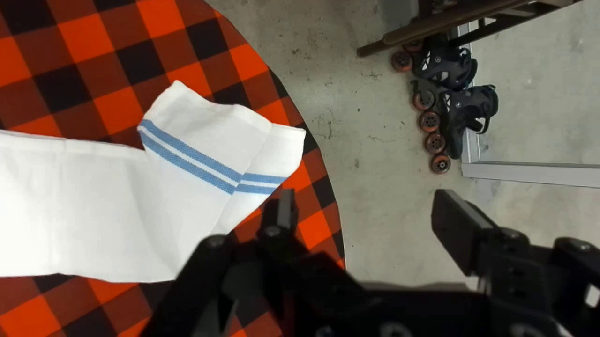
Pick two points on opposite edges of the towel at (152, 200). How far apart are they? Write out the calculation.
Actual size ≈ 19.2 cm
Edge pixels: (152, 106), (152, 281)
Size in pixels = 281 − 106 = 175 px
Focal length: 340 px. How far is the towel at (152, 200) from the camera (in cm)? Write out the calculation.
Distance from the camera = focal length × actual size ÷ size in pixels = 340 × 19.2 ÷ 175 = 37.3 cm
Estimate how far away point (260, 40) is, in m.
1.180
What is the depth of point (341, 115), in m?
1.312
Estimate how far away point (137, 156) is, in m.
0.372
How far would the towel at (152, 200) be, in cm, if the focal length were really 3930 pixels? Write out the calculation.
Distance from the camera = focal length × actual size ÷ size in pixels = 3930 × 19.2 ÷ 175 = 431.2 cm
